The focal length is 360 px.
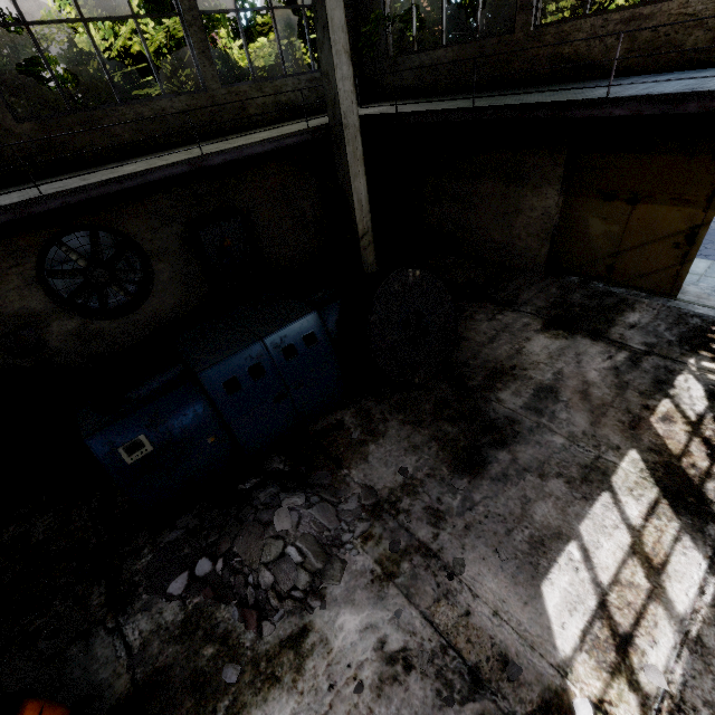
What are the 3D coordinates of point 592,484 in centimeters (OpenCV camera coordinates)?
(320, 172, 486)

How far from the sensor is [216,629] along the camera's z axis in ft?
13.7

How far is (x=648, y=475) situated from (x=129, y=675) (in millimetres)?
6804

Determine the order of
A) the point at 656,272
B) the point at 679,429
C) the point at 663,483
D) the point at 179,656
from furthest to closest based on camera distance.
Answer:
the point at 656,272 > the point at 679,429 > the point at 663,483 > the point at 179,656

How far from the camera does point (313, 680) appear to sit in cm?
368

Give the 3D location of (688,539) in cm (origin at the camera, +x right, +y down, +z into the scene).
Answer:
(388, 213, 419)

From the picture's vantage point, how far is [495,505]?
4828mm

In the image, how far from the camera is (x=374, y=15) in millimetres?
8609

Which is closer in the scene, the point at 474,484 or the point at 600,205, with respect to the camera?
the point at 474,484

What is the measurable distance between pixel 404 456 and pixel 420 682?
2.67 m

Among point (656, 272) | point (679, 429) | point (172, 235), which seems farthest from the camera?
point (172, 235)

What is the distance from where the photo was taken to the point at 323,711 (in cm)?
350

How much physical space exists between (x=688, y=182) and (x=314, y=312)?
7433mm

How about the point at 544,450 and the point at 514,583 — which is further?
the point at 544,450

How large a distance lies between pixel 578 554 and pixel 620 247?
700 centimetres

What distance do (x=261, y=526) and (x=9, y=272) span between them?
295 inches

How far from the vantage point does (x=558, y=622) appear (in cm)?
377

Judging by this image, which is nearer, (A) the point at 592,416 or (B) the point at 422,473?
(B) the point at 422,473

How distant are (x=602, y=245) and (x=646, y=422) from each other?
4.77m

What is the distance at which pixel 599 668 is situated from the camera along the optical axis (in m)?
3.45

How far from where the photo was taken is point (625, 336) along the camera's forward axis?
7.07m

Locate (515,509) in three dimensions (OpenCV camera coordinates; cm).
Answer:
(210, 202, 474)

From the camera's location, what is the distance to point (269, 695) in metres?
3.64
